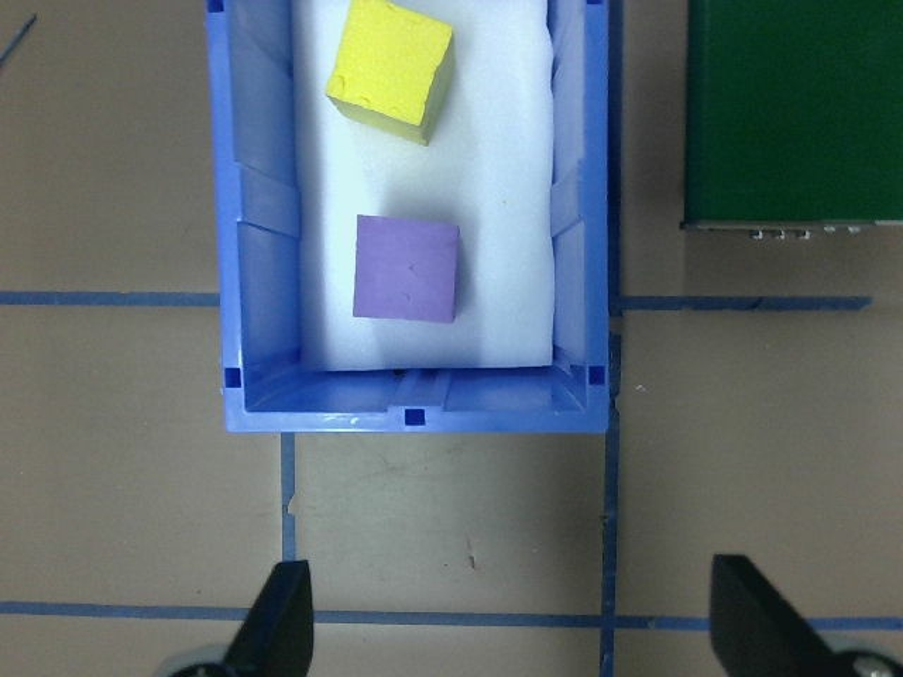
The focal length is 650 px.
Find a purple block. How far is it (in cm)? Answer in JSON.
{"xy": [405, 267], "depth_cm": 37.9}
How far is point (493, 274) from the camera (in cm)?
44.0
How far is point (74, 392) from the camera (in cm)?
48.8
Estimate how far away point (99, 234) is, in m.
0.477
